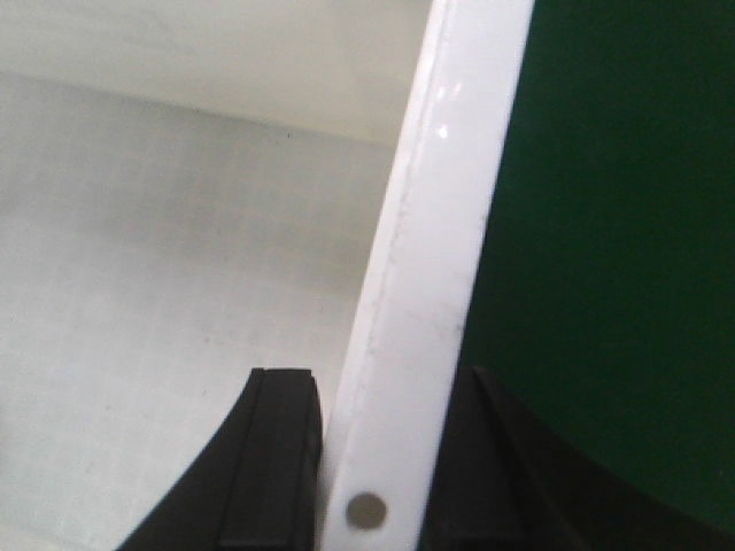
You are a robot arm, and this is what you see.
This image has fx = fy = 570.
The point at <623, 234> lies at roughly 13.5 in from the camera.
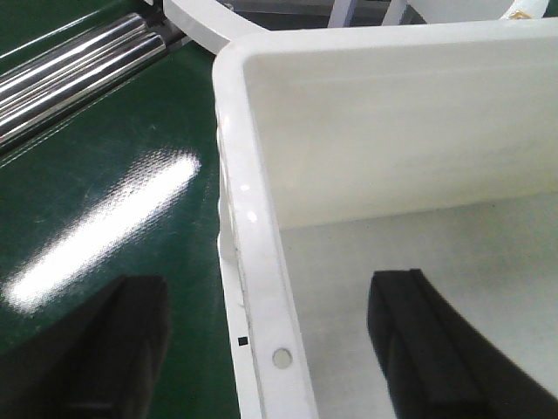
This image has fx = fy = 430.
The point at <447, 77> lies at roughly 9.6 in from the camera.
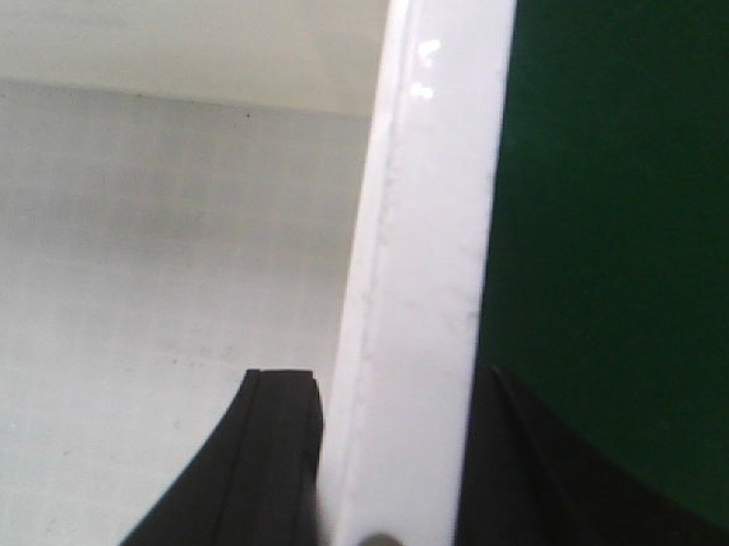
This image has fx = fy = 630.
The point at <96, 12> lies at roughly 9.3 in from the camera.
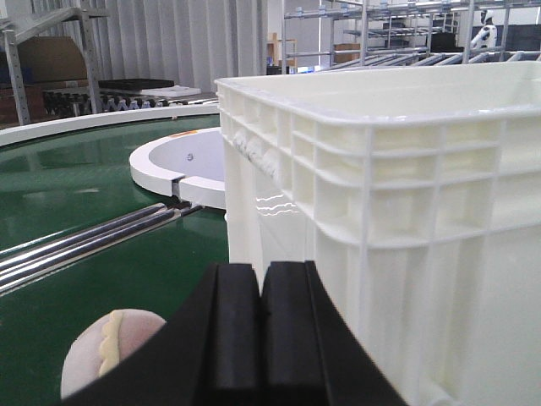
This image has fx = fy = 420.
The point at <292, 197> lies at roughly 8.6 in from the camera.
